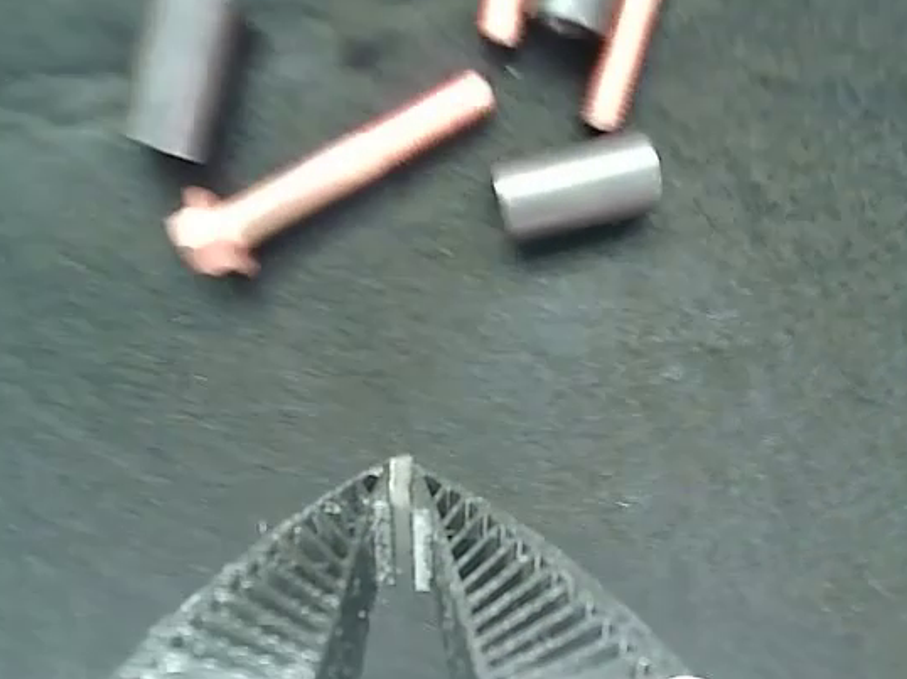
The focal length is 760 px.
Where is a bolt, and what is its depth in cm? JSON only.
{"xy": [331, 171], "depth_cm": 17.5}
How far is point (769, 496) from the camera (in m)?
0.193
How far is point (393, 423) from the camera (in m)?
0.190
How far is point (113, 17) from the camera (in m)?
0.171
